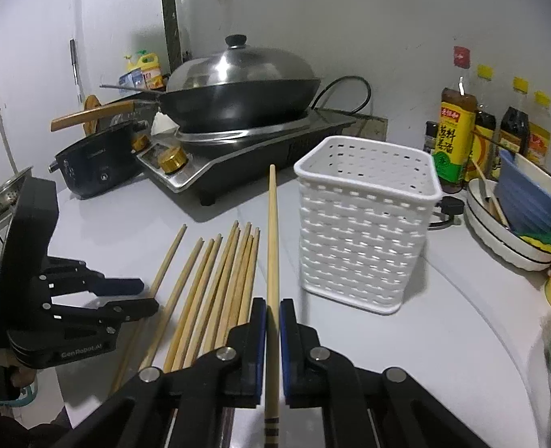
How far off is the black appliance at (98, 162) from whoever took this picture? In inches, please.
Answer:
I'd estimate 17 in.
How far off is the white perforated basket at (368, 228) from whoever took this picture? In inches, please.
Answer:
I'd estimate 6 in.
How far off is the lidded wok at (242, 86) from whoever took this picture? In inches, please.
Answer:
I'd estimate 12 in.
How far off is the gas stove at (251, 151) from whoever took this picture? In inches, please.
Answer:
I'd estimate 13 in.
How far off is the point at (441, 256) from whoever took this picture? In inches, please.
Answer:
I'd estimate 9 in.
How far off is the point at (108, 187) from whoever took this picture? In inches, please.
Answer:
I'd estimate 19 in.
